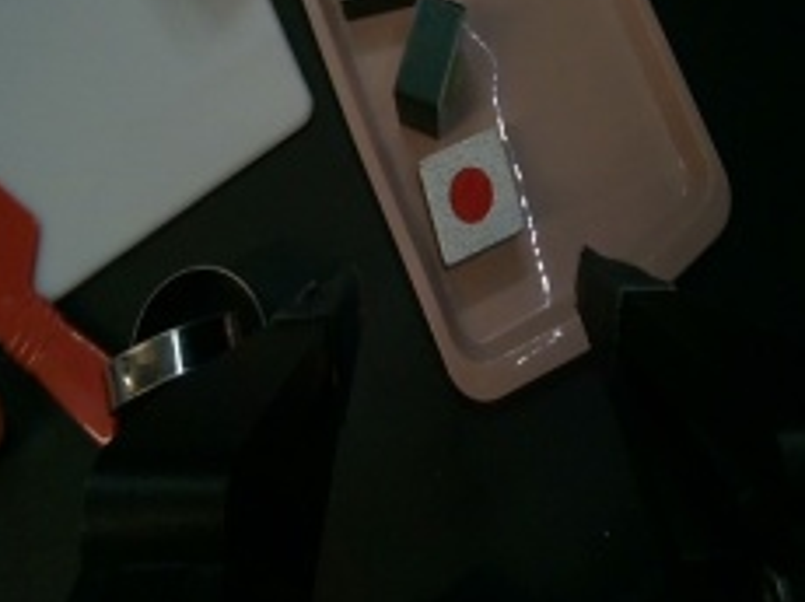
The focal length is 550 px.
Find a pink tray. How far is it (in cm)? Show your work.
Pixel: (565, 50)
Edge pixels: (355, 135), (650, 5)
Apparent size = √((650 - 355)² + (135 - 5)²) = 322 px
Actual size ≈ 15.1 cm
Distance = focal length × actual size / apparent size = 550 × 15.1 / 322 = 25.8 cm
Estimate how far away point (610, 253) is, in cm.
25.7
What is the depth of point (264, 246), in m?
0.248
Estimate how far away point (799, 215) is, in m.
0.265
